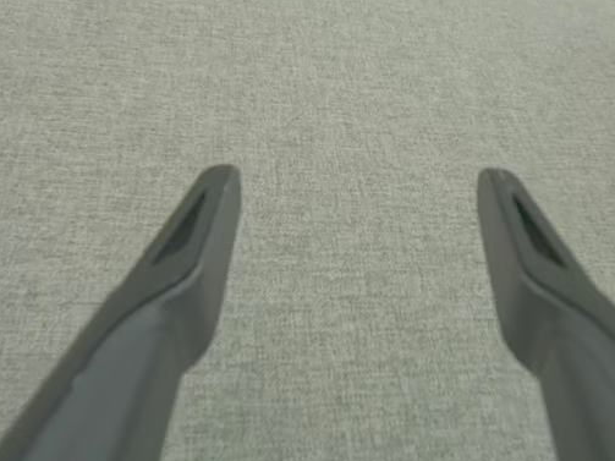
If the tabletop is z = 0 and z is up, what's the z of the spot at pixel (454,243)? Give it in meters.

About 0.000 m

